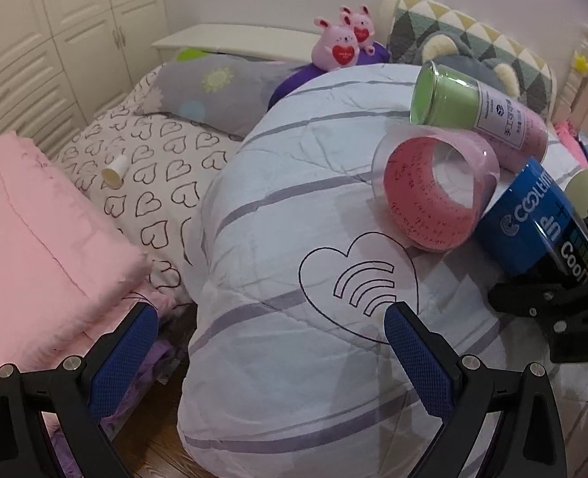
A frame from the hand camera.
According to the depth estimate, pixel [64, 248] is 34.7 centimetres from the camera.
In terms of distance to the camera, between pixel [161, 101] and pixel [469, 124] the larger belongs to pixel [161, 101].
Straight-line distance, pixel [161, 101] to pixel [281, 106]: 90.9 centimetres.
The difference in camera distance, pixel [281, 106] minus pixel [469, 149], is 11.7 centimetres.
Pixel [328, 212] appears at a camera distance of 15.5 centimetres.
